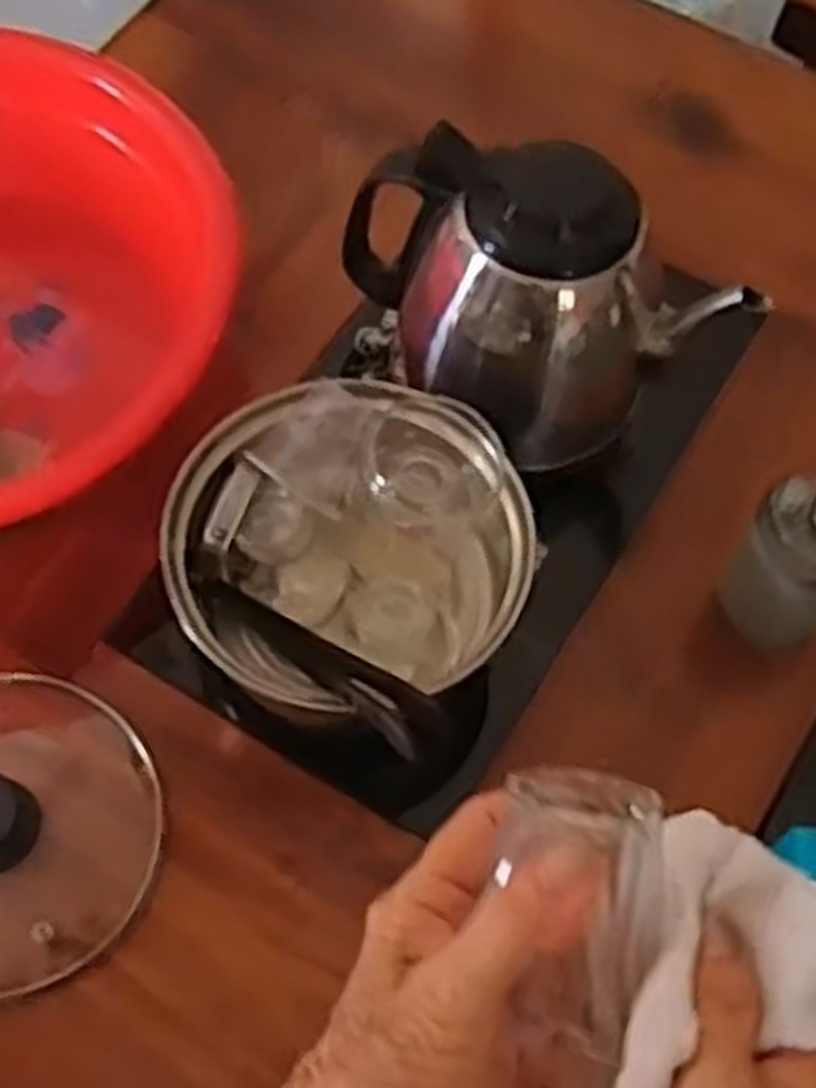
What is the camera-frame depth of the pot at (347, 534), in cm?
57.3
